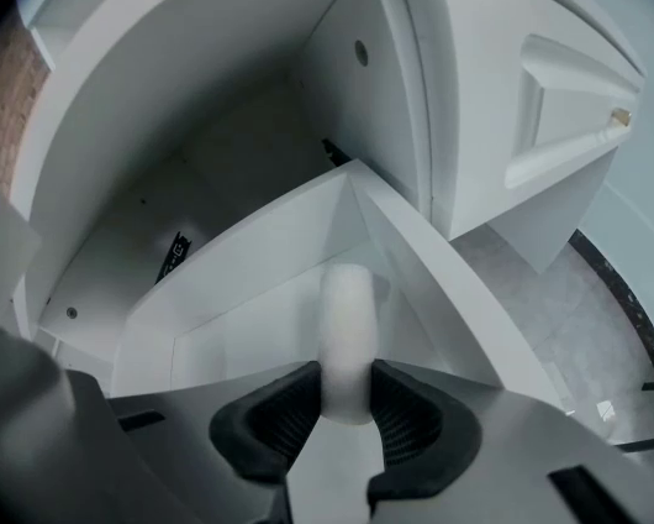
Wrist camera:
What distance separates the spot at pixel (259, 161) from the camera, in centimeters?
Depth: 38.0 cm.
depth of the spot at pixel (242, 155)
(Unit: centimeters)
Maybe 36.2 cm.
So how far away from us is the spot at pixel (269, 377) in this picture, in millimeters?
80 mm or so.
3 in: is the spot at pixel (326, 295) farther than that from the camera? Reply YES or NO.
YES
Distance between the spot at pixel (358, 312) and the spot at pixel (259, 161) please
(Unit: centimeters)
It comes to 41.0 cm.
